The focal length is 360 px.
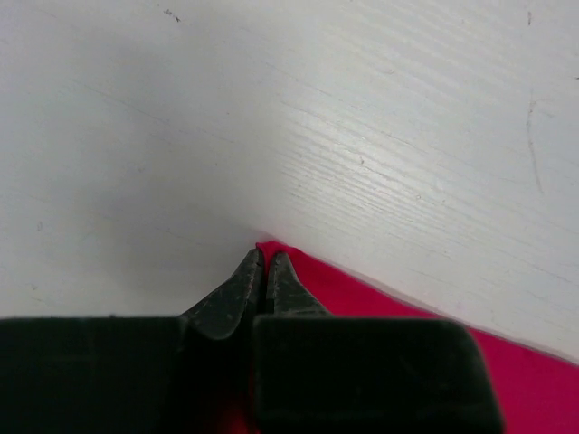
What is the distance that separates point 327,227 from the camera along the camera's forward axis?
0.151 metres

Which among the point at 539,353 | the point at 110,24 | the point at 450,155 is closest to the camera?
the point at 110,24

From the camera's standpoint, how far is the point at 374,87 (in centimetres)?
13.8

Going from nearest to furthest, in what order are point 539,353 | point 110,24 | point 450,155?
point 110,24 → point 450,155 → point 539,353

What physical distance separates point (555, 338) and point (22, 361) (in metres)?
0.216

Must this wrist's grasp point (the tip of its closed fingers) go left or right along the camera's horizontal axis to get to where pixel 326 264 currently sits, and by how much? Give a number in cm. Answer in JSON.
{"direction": "right", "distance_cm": 2.4}

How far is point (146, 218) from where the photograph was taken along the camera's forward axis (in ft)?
0.474

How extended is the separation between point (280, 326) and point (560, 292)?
188 millimetres

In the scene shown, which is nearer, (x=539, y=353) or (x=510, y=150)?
(x=510, y=150)

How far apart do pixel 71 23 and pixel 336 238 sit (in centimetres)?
12.8

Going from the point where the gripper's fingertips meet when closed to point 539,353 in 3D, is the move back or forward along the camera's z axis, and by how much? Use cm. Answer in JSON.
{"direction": "forward", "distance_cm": 2.5}

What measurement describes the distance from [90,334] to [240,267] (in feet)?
0.294

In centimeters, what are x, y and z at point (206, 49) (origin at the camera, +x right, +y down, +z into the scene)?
(-2.8, -6.3, 13.0)

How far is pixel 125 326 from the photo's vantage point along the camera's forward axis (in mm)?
34

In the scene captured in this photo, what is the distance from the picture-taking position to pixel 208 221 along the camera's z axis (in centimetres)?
14.6

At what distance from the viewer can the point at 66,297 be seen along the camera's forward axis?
0.492 ft

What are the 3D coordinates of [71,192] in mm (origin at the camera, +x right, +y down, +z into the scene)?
(-84, -11, 140)

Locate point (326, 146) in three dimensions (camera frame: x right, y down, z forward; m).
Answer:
(0.017, -0.030, 0.142)

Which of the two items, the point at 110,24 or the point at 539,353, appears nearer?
the point at 110,24

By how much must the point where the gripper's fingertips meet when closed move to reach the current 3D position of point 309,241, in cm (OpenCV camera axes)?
(1.7, -0.8, 0.2)

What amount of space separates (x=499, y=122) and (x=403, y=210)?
0.172 ft

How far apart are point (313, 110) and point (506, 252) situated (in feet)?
0.354

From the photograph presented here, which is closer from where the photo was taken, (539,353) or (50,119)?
(50,119)

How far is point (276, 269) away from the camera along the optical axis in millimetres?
117

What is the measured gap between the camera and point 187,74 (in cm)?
13.2

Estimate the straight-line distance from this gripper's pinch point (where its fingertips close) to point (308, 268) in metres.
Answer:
0.018

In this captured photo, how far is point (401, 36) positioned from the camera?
134 millimetres
